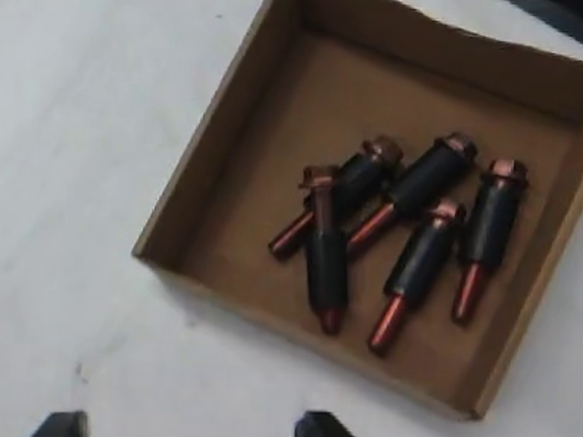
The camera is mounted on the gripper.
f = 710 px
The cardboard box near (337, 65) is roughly 5.9 inches across.
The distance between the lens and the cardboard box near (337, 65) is 13.5 inches.
